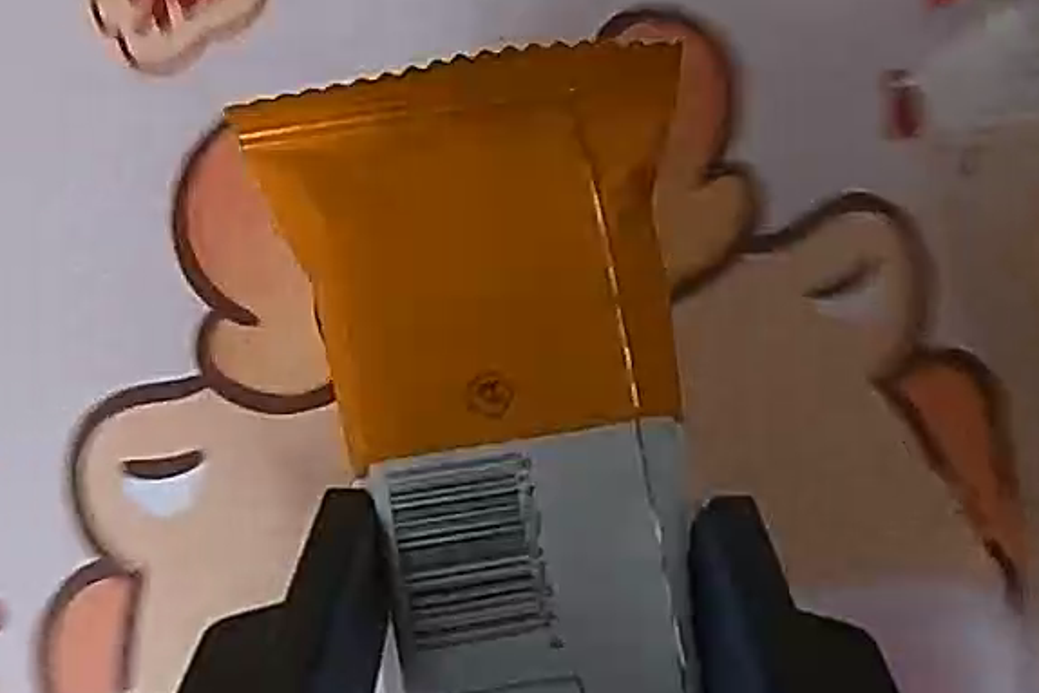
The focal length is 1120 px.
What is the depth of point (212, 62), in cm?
18.5
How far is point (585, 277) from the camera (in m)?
0.11
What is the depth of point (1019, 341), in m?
0.17
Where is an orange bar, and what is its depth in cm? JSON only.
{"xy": [462, 210], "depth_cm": 11.4}
